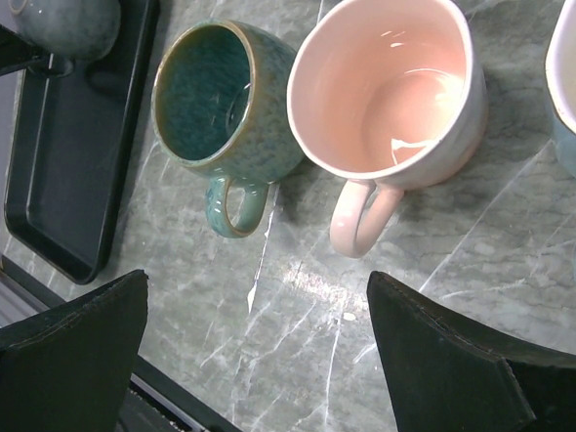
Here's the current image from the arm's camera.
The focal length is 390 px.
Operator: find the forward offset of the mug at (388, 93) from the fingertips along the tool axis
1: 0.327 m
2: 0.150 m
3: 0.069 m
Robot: 2
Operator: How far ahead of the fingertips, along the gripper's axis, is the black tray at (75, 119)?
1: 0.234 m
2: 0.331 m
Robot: 2
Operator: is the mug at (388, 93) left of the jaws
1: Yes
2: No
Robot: 2
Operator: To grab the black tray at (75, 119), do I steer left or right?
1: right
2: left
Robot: 2
